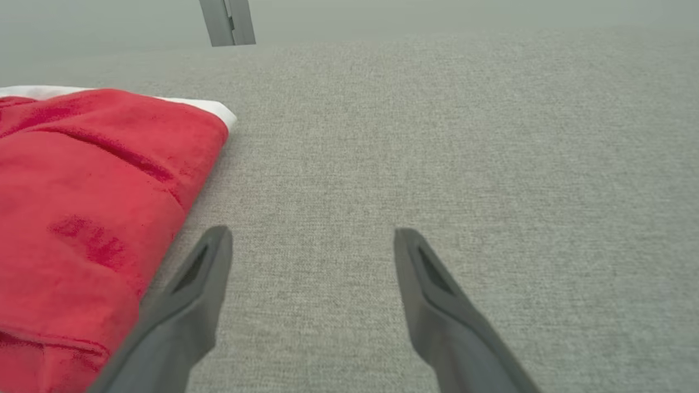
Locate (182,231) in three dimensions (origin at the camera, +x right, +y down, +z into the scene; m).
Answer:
(-0.081, 0.017, 0.192)

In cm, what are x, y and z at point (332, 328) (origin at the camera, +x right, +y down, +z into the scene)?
(-0.7, 5.1, 15.8)

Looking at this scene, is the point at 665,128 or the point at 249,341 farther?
the point at 665,128

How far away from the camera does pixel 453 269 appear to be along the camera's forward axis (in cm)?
17.7

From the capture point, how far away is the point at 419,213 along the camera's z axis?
7.83 inches

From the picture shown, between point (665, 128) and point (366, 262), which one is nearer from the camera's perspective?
point (366, 262)

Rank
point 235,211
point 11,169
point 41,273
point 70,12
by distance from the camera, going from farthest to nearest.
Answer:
1. point 70,12
2. point 235,211
3. point 11,169
4. point 41,273

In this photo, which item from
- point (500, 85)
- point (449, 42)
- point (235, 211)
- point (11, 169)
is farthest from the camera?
point (449, 42)

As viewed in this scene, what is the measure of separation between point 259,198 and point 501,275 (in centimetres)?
11.7

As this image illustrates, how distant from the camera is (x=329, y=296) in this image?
0.17m

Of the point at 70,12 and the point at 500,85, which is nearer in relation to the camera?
the point at 500,85

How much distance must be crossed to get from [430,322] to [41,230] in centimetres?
13.5

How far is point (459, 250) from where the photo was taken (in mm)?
184

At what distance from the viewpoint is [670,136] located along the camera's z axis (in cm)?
24.4

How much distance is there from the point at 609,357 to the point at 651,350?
0.02 meters

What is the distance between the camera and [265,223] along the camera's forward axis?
0.643 feet

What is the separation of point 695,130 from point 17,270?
33.4 cm

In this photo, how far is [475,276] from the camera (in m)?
0.17

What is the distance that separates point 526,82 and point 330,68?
0.451ft

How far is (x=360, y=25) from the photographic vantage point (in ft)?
2.16

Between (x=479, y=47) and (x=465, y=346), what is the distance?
319mm

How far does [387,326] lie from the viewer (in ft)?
0.52

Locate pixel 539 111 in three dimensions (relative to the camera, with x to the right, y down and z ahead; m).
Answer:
(0.114, -0.051, 0.263)
